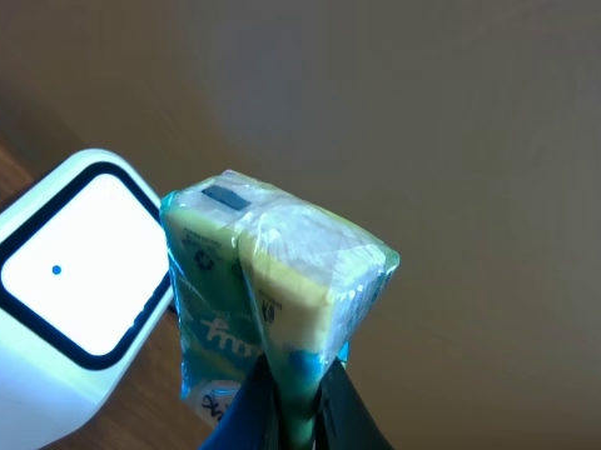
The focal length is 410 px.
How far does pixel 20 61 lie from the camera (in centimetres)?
22.8

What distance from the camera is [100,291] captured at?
0.19 metres

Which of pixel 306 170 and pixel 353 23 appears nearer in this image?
pixel 353 23

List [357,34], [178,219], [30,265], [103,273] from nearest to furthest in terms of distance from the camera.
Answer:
[178,219], [30,265], [103,273], [357,34]

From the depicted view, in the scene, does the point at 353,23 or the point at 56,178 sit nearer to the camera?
the point at 56,178

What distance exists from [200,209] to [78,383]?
138 mm

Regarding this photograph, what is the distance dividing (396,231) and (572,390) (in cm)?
26.6

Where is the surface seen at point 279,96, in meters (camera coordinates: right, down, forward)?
(-0.012, -0.074, 0.236)

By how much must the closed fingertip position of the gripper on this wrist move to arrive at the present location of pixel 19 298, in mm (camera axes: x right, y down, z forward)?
(-111, -5, 65)

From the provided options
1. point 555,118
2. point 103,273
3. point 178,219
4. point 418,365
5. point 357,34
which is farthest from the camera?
point 418,365

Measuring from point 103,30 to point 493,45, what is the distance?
8.24 inches

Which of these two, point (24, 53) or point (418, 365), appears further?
point (418, 365)

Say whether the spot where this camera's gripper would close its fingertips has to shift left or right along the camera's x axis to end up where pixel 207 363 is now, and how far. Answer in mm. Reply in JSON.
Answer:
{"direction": "left", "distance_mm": 23}

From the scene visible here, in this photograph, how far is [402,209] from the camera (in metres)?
0.28

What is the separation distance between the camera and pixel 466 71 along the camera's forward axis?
0.22 m

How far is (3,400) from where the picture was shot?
6.28 inches

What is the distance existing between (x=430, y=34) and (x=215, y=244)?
187 mm

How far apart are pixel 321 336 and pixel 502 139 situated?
0.22m

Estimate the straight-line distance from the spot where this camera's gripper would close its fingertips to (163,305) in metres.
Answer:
0.14

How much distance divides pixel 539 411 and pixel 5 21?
544 millimetres

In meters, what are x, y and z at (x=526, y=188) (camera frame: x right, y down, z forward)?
(0.145, -0.024, 0.261)

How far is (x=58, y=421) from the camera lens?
172mm

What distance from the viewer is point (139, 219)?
213 mm

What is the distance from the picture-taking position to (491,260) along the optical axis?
11.79 inches

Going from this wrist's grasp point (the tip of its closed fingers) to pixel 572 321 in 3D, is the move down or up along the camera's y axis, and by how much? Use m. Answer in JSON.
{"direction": "down", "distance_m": 0.045}

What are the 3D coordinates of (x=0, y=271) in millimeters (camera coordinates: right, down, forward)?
(-117, 18, 156)

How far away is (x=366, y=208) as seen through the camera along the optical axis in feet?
0.91
